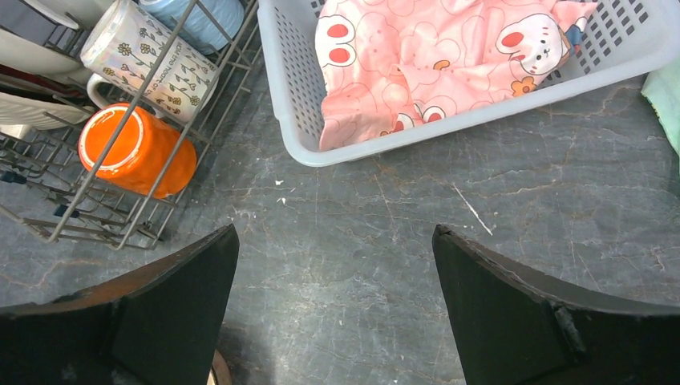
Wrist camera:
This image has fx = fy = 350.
**Question:** To centre the orange mug located at (145,143) in the shot, which way should the camera pan, right or left?
1) left
2) right
**Answer:** 1

**Question:** Suppose the photo is turned upside down. Does the orange mug located at (145,143) end up nearer the top than the patterned mug located at (126,42)?
1) yes
2) no
**Answer:** 1

